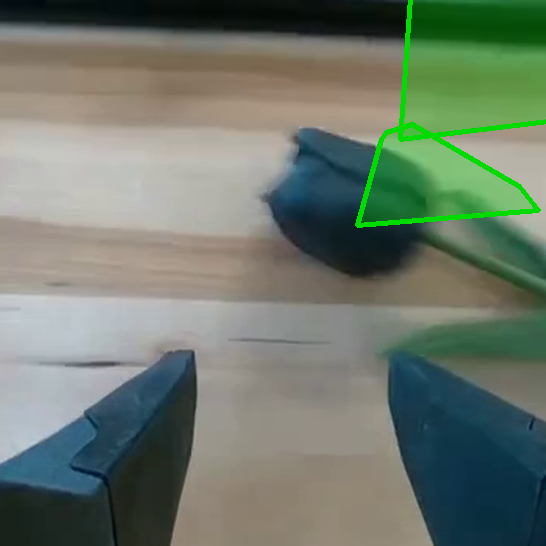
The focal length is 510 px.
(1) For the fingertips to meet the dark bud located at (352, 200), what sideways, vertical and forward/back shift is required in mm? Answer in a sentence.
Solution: The fingertips will meet the dark bud located at (352, 200) after a gripper-frame move of 18 millimeters to the right, 30 millimeters up and 47 millimeters forward.
